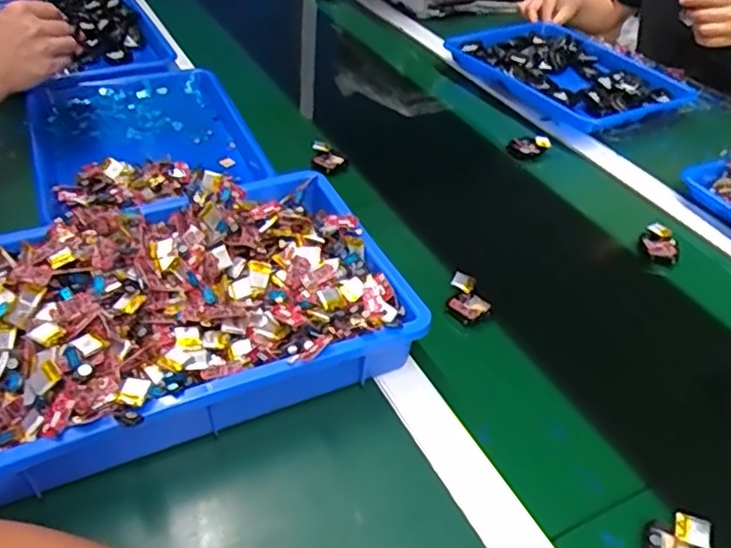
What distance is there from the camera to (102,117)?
83.0 cm

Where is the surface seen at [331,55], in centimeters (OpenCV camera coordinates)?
(-7.7, -48.5, 142.2)

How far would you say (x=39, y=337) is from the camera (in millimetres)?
451

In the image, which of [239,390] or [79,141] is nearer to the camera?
[239,390]

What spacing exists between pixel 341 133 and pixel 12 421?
41.33 inches

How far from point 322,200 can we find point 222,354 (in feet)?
0.751

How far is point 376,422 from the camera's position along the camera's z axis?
1.644 ft

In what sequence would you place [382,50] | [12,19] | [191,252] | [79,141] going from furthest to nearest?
[382,50], [79,141], [12,19], [191,252]

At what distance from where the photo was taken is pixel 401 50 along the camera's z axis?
114.0 centimetres

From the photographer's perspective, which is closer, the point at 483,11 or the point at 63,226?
the point at 63,226

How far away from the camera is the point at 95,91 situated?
0.849 m

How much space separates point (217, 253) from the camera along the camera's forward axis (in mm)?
541

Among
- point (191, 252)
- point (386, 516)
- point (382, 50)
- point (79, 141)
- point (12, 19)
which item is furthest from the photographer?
point (382, 50)

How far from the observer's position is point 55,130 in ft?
2.619

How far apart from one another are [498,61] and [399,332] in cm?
61.4

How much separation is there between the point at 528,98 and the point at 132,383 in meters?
0.702

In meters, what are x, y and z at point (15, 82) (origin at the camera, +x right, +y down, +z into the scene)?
(-0.388, -0.212, 0.701)

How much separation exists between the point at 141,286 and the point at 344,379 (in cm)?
17.2

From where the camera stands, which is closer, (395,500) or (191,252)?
(395,500)

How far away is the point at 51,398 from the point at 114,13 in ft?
2.692

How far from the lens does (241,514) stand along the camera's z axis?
0.444 meters

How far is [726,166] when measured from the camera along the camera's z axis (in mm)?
767

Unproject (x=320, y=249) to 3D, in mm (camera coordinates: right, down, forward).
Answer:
(-40, -22, 561)
